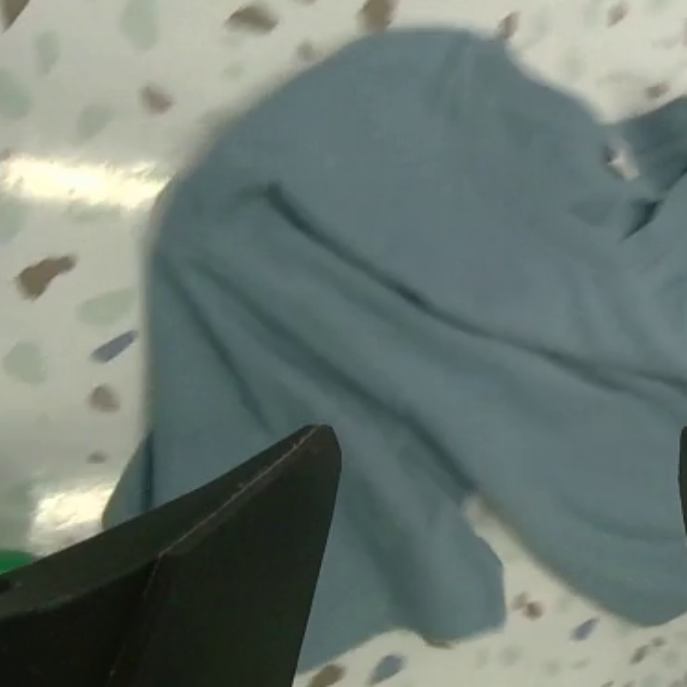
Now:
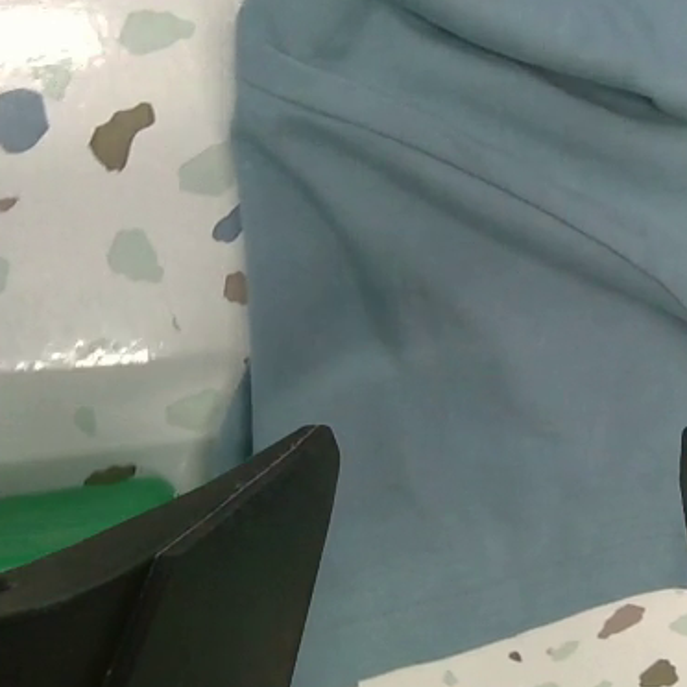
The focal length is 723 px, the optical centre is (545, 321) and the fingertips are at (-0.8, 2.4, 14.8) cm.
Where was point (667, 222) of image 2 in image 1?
[436, 383]
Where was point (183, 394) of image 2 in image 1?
[31, 477]
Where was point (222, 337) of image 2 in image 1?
[77, 435]
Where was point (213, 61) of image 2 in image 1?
[126, 236]
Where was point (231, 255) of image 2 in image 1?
[102, 373]
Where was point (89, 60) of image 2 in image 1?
[36, 222]
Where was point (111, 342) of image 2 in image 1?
out of view
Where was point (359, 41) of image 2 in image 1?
[247, 228]
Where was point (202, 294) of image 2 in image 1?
[70, 399]
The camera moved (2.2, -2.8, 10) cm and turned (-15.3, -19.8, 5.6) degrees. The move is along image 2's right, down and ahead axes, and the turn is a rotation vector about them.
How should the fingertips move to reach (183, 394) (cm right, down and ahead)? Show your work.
In image 1: (31, 477)
Lens distortion: small
With the camera's turn undone = (31, 477) rotated by (15.3, 19.8, -5.6) degrees = (356, 301)
Shift in x = 356 − 183 = 173 px
Pixels from centre = 356 − 545 = -189 px
Depth = (focal length × move right − pixels from centre × move ahead) / shift = (723 × 2.2 − (-189) × 10) / 173 = (1590.6 − (-1890)) / 173 = 3480.6 / 173 = 20.1 cm
Right of the camera = (x − centre x) × depth / focal length = (183 − 545) × 20.1 / 723 = -10.1 cm
Down from the camera = (y − centre y) × depth / focal length = (394 − 321) × 20.1 / 723 = 2.0 cm
Offset = (right, down, depth) − fingertips = (-10.1, 2.0, 20.1) − (-0.8, 2.4, 14.8) = (-9.3, -0.4, 5.3) cm
Is that point where the fingertips would close? no
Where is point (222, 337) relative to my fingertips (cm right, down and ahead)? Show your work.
In image 1: (77, 435)
Lens distortion: small
With the camera's turn undone = (77, 435) rotated by (15.3, 19.8, -5.6) degrees = (382, 264)
Shift in x = 382 − 222 = 160 px
Pixels from centre = 382 − 545 = -163 px
Depth = (focal length × move right − pixels from centre × move ahead) / shift = (723 × 2.2 − (-163) × 10) / 160 = (1590.6 − (-1630)) / 160 = 3220.6 / 160 = 20.1 cm
Right of the camera = (x − centre x) × depth / focal length = (222 − 545) × 20.1 / 723 = -9.0 cm
Down from the camera = (y − centre y) × depth / focal length = (337 − 321) × 20.1 / 723 = 0.4 cm
Offset = (right, down, depth) − fingertips = (-9.0, 0.4, 20.1) − (-0.8, 2.4, 14.8) = (-8.2, -2.0, 5.3) cm
Is that point where the fingertips would close? no
